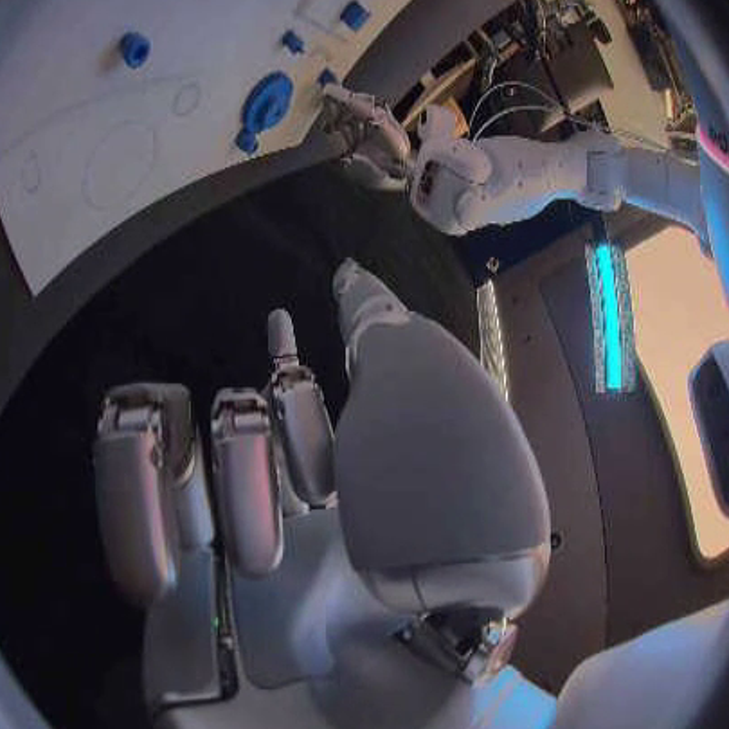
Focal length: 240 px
Pixel (198, 125) or pixel (213, 155): which one is farther away from the camera?
Pixel (213, 155) sits farther back.

Pixel (319, 105) or pixel (188, 162): which one is farther away from the camera?
Pixel (319, 105) sits farther back.

Pixel (251, 128) or pixel (148, 195): which one is farther away from the camera?
Pixel (251, 128) sits farther back.

need distance pixel (198, 125) to pixel (148, 195)
[centimetres]
6.7 centimeters

